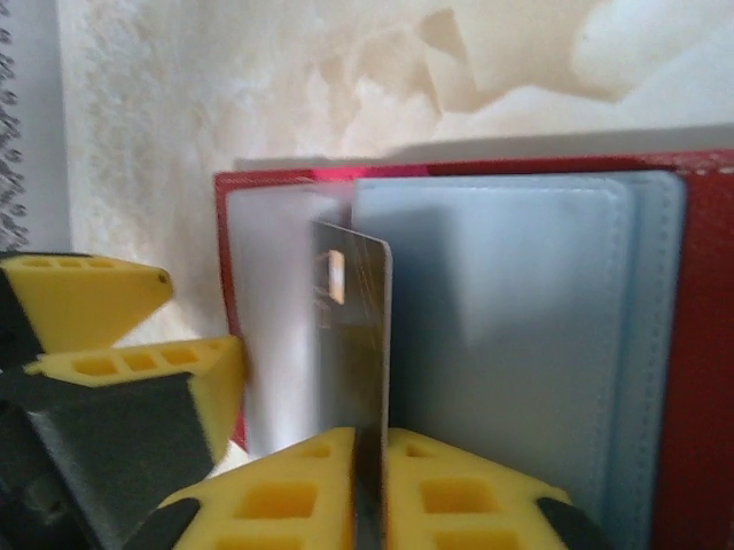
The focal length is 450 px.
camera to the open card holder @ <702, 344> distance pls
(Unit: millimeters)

Maybe 58mm.

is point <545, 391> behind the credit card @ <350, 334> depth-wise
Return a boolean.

False

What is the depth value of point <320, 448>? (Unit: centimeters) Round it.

Maybe 8cm.

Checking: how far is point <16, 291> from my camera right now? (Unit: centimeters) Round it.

Approximately 17cm.

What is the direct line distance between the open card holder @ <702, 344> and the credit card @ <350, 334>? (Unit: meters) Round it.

About 0.06m apart.

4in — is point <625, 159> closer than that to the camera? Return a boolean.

True

